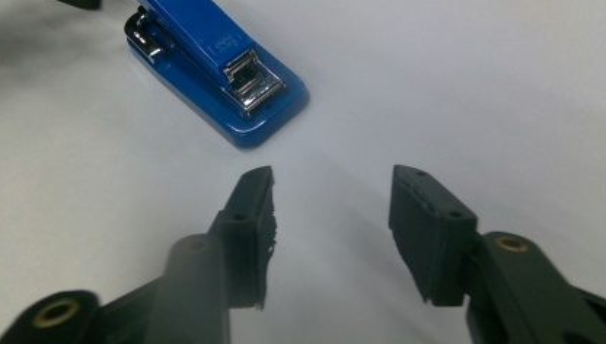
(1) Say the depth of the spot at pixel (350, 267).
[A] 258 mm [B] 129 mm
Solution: B
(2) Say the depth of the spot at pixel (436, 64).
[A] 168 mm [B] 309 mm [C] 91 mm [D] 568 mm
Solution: A
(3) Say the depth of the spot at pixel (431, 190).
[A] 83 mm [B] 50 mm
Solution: A
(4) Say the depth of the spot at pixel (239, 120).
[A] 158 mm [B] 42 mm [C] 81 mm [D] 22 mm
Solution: A
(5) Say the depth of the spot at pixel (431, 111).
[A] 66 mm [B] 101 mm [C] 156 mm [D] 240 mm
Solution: C
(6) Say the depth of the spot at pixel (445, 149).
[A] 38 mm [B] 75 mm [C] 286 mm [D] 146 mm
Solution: D
